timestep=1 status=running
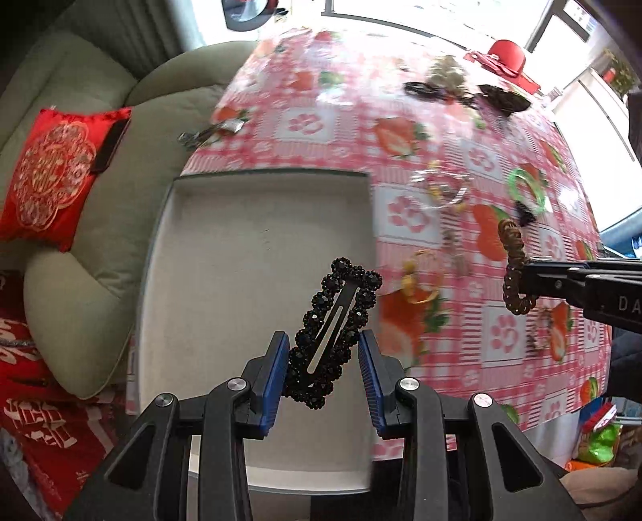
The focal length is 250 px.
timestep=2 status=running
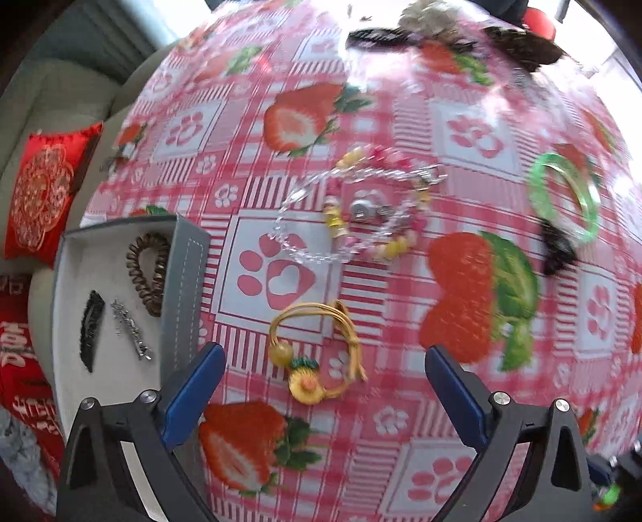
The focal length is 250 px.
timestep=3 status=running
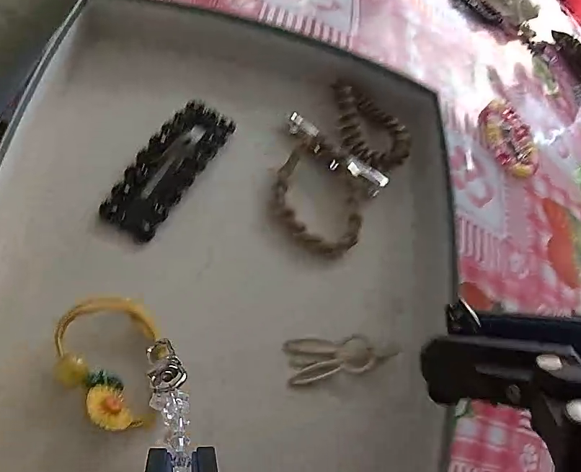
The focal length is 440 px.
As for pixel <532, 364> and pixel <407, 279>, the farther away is pixel <407, 279>.
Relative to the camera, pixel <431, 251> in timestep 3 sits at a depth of 23cm.
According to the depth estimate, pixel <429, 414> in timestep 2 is 12cm from the camera.
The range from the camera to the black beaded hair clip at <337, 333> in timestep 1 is 12cm.
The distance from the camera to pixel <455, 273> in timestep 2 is 13cm.
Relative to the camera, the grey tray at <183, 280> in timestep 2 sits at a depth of 13cm.
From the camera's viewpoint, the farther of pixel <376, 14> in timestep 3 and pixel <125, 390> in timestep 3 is pixel <376, 14> in timestep 3.
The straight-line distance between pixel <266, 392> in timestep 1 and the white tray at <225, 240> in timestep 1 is 19cm.
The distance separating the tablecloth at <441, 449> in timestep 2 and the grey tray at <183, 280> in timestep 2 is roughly 18cm.
